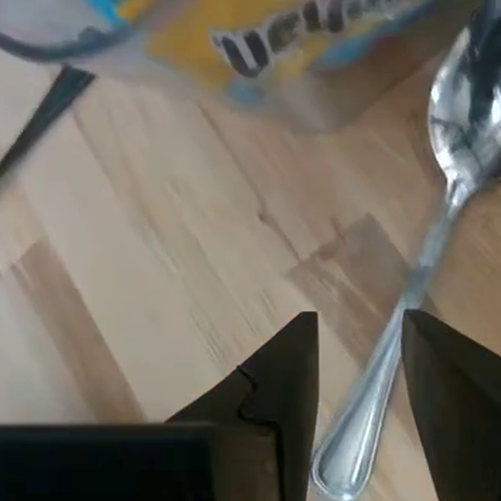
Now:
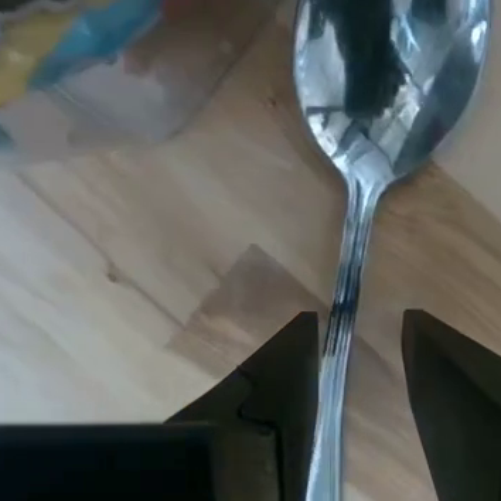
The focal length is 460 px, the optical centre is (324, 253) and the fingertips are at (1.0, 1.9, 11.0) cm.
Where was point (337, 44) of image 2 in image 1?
[466, 82]
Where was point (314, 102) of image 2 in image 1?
[440, 116]
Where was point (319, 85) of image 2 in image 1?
[446, 106]
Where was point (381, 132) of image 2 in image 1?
[480, 146]
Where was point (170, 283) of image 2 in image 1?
[301, 229]
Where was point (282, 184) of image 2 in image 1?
[399, 174]
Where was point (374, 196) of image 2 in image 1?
[464, 194]
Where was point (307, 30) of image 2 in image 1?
[447, 73]
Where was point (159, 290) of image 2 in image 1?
[292, 233]
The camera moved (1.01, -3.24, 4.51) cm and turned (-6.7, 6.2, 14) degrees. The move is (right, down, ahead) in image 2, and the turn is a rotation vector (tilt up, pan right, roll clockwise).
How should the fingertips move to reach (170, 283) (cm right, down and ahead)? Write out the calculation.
In image 1: (301, 229)
Lens distortion: small
With the camera's turn undone = (301, 229) rotated by (6.7, -6.2, -14) degrees = (239, 187)
Shift in y = 187 - 283 = -96 px
Pixels from centre = 187 - 253 = -66 px
Depth = (focal length × move down - pixels from centre × move ahead) / shift = (460 × (-3.24) - (-66) × 4.51) / (-96) = (-1490.4 - (-297.66)) / (-96) = -1192.74 / (-96) = 12.4 cm
Right of the camera = (x - centre x) × depth / focal length = (170 - 324) × 12.4 / 460 = -4.2 cm
Down from the camera = (y - centre y) × depth / focal length = (283 - 253) × 12.4 / 460 = 0.8 cm
Offset = (right, down, depth) - fingertips = (-4.2, 0.8, 12.4) - (1.0, 1.9, 11.0) = (-5.2, -1.1, 1.4) cm
Between the fingers? no
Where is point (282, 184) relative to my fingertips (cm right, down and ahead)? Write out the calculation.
In image 1: (399, 174)
Lens distortion: small
With the camera's turn undone = (399, 174) rotated by (6.7, -6.2, -14) degrees = (322, 109)
Shift in y = 109 - 184 = -75 px
Pixels from centre = 109 - 253 = -144 px
Depth = (focal length × move down - pixels from centre × move ahead) / shift = (460 × (-3.24) - (-144) × 4.51) / (-75) = (-1490.4 - (-649.44)) / (-75) = -840.96 / (-75) = 11.2 cm
Right of the camera = (x - centre x) × depth / focal length = (282 - 324) × 11.2 / 460 = -1.0 cm
Down from the camera = (y - centre y) × depth / focal length = (184 - 253) × 11.2 / 460 = -1.7 cm
Offset = (right, down, depth) - fingertips = (-1.0, -1.7, 11.2) - (1.0, 1.9, 11.0) = (-2.0, -3.6, 0.2) cm
Between the fingers? no
